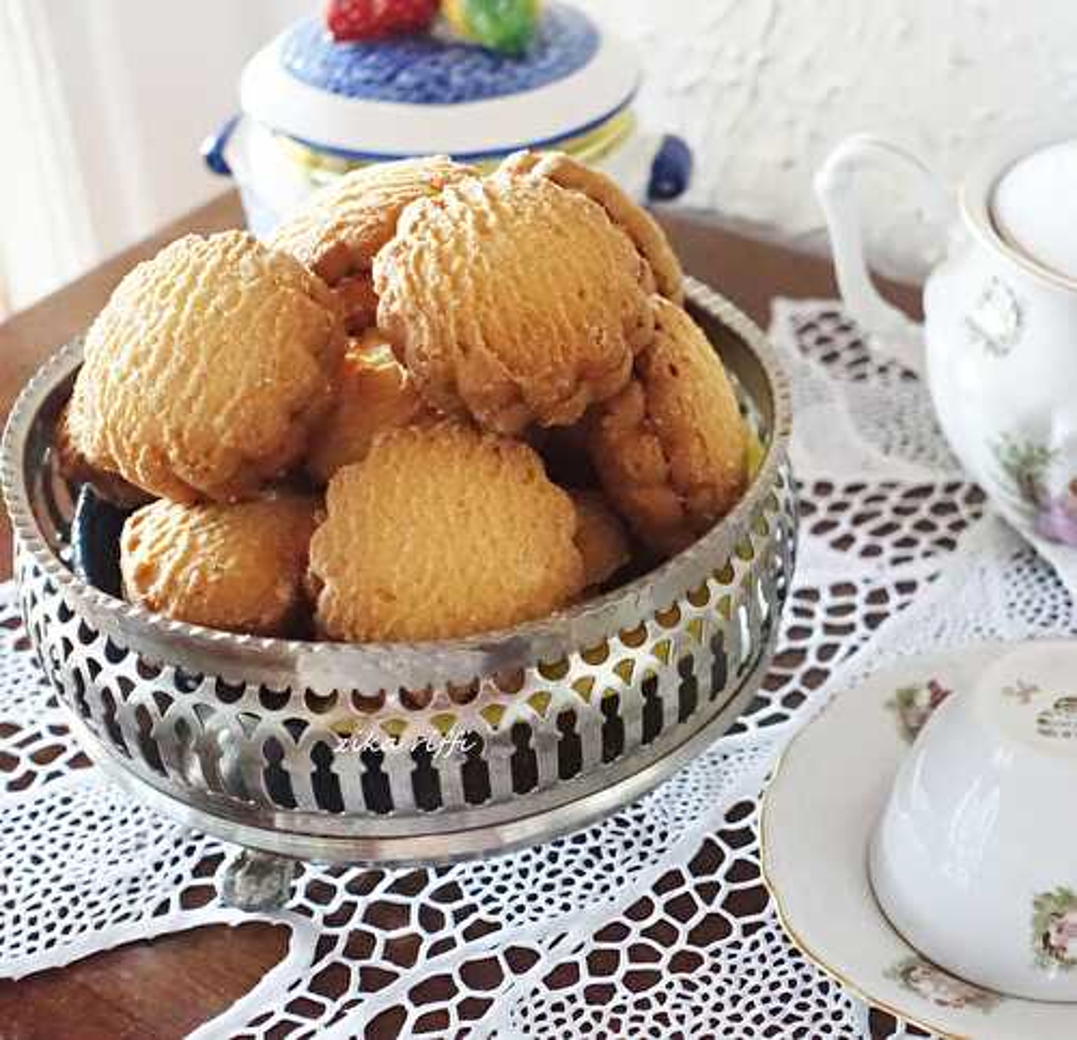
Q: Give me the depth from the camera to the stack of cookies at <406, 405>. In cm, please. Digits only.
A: 53.9
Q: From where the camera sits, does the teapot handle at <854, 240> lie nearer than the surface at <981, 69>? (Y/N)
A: Y
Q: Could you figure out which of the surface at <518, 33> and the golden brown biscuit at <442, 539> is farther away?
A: surface at <518, 33>
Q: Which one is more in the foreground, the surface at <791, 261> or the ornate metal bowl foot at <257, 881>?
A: ornate metal bowl foot at <257, 881>
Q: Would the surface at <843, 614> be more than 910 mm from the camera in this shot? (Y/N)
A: N
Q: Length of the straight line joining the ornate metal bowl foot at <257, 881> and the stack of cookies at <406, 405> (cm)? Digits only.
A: 11.6
